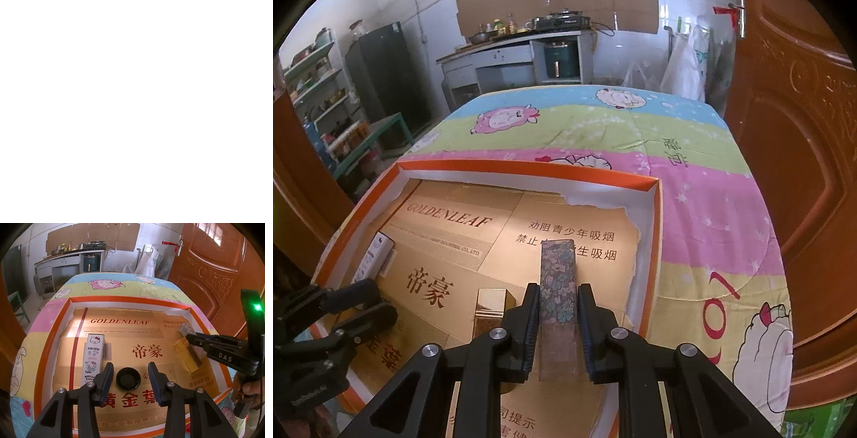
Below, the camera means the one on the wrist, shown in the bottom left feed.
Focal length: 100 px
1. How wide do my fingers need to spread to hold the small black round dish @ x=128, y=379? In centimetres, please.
2.9 cm
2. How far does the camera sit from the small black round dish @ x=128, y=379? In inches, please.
4.5 in
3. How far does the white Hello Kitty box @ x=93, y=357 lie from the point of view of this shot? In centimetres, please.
12.0 cm
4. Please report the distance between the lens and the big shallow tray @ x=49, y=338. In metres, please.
0.110 m
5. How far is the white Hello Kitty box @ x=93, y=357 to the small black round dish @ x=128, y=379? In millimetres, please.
51 mm
